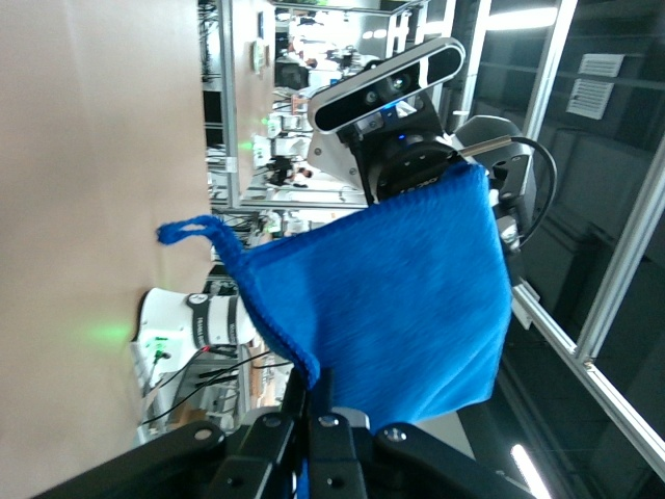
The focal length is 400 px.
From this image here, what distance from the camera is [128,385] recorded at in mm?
824

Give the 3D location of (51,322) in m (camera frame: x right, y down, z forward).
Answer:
(-0.403, 0.098, 0.566)

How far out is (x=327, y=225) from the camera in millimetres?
165

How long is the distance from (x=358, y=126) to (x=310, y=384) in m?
0.235

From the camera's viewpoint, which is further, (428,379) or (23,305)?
(23,305)

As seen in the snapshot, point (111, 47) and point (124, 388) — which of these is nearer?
point (111, 47)

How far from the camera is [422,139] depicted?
31.3 cm

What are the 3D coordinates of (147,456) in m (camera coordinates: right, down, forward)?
(-0.047, 0.051, 0.100)

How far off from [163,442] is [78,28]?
2.425 ft

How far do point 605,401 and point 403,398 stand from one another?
1042mm

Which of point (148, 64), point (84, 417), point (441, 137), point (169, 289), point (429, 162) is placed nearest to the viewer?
point (429, 162)

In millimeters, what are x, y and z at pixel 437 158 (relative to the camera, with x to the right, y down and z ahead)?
(75, -70, 294)

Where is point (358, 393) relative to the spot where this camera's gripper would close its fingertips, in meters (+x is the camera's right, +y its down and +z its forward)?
(0.020, -0.003, 0.006)

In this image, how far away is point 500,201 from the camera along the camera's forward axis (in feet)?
1.162

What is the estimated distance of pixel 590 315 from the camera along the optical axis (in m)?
1.067

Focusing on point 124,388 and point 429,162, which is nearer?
point 429,162

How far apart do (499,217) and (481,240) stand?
0.634 feet

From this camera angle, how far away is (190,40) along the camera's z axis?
3.989ft

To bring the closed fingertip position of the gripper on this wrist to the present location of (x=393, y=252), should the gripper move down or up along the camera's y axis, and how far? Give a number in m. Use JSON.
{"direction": "up", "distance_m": 0.063}

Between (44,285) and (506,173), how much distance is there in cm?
59.6

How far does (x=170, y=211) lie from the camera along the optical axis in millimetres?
1081

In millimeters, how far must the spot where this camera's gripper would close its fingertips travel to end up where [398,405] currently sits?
40

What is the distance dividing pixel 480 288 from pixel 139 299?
85.6 centimetres

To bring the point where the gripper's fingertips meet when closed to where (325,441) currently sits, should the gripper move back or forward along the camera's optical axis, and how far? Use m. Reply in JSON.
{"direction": "back", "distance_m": 0.057}

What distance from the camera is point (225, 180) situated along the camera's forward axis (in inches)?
86.63

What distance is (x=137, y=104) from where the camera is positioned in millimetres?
842

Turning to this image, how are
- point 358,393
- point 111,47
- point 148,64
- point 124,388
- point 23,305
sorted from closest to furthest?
1. point 358,393
2. point 23,305
3. point 111,47
4. point 124,388
5. point 148,64
